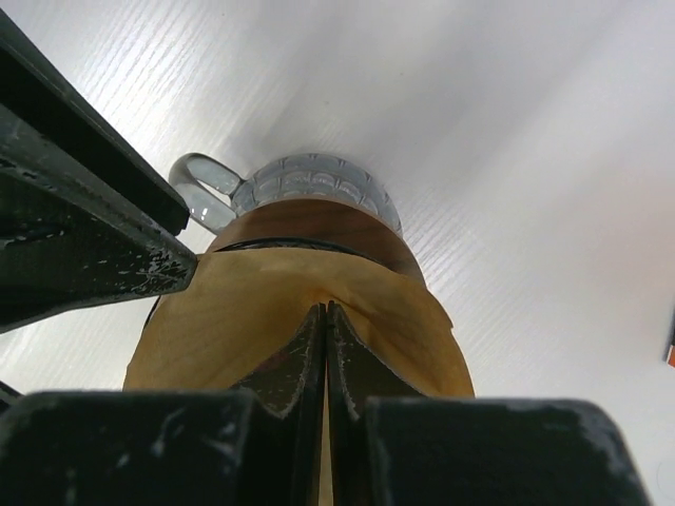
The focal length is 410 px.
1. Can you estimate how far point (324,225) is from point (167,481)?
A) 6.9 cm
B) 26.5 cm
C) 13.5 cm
C)
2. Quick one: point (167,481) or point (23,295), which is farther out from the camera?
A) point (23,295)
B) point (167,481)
A)
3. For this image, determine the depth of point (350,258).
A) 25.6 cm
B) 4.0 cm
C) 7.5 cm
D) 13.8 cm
D)
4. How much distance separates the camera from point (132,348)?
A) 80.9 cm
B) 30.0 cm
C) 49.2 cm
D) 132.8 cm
B)
